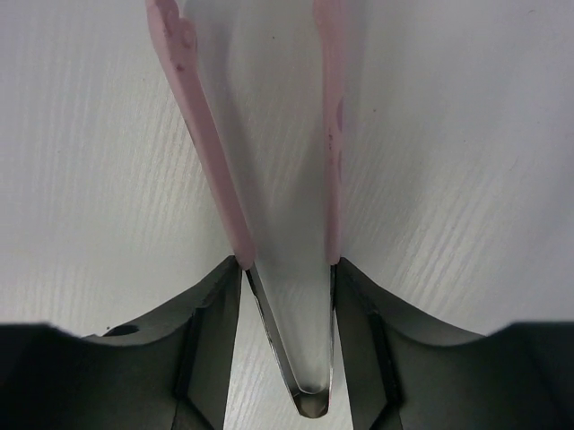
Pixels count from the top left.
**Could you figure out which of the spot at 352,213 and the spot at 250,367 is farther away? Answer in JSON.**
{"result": "spot at 250,367"}

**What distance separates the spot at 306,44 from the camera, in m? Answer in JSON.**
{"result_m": 0.123}

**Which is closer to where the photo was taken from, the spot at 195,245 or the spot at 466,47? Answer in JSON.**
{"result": "spot at 466,47"}

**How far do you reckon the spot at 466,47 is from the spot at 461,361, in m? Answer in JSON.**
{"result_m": 0.114}

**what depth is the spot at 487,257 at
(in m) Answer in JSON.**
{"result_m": 0.144}

